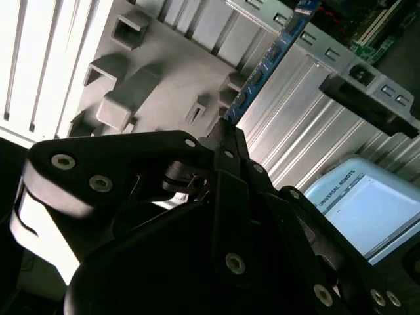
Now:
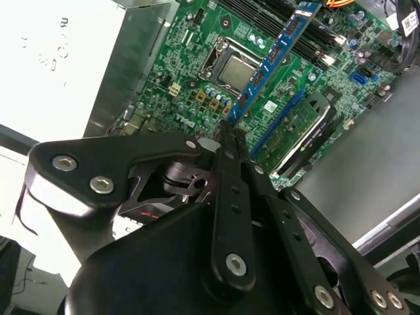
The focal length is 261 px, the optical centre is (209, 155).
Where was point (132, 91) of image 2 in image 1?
out of view
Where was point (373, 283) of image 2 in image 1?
on the gripper
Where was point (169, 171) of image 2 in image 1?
moved
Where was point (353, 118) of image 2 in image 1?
out of view
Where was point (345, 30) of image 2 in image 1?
out of view
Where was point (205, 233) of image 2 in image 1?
on the gripper
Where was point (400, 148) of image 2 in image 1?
out of view
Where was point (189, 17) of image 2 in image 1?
out of view
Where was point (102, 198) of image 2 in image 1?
on the gripper
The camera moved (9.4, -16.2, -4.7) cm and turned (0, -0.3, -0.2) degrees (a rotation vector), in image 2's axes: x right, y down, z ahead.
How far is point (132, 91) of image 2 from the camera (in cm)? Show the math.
Match in image 1: out of view, so can't triangulate
Estimated depth ≈ 31.3 cm
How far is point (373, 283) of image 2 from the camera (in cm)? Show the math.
Match in image 1: it moves with the camera, so can't triangulate
Estimated depth ≈ 8.7 cm
